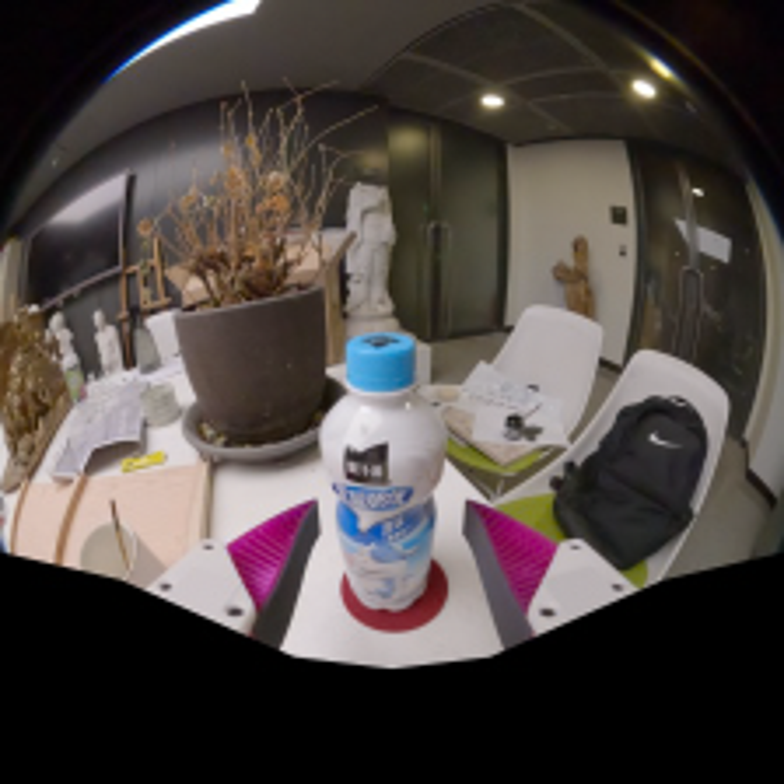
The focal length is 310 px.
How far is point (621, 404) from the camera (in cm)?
67.5
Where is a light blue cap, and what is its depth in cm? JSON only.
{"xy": [376, 362], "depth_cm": 10.7}
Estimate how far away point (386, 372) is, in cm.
11.0
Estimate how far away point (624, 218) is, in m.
2.086
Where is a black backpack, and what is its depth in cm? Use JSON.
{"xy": [628, 498], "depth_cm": 48.1}
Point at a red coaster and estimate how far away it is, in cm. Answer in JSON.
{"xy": [428, 607], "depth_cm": 19.8}
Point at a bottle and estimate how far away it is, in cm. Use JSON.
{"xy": [383, 446], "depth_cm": 11.6}
